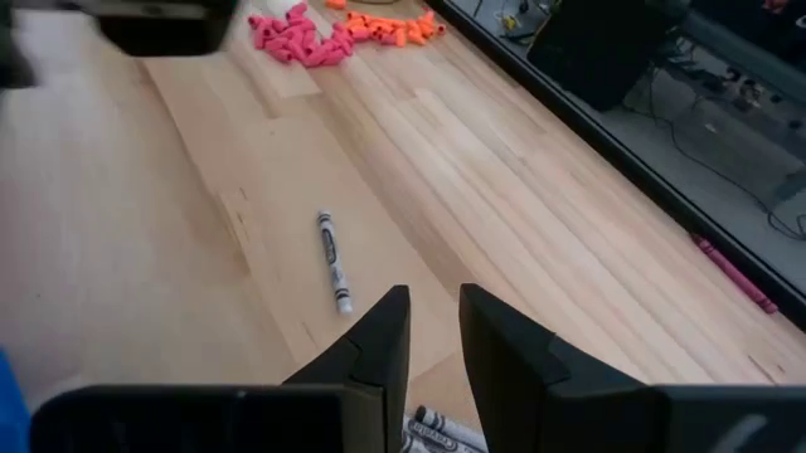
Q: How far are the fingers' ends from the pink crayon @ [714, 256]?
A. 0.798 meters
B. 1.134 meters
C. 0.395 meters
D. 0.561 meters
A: C.
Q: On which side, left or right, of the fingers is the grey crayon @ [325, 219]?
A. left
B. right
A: A.
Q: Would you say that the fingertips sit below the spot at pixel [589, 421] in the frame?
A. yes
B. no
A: B.
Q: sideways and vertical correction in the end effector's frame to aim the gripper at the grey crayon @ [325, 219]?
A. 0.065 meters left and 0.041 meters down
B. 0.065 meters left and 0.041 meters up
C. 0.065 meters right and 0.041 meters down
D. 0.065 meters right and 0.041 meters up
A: A.
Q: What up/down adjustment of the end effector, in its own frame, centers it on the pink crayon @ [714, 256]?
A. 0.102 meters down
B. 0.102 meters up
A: A.
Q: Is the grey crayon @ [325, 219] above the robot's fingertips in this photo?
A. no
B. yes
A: B.
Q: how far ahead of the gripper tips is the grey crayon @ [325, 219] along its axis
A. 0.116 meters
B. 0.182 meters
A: B.
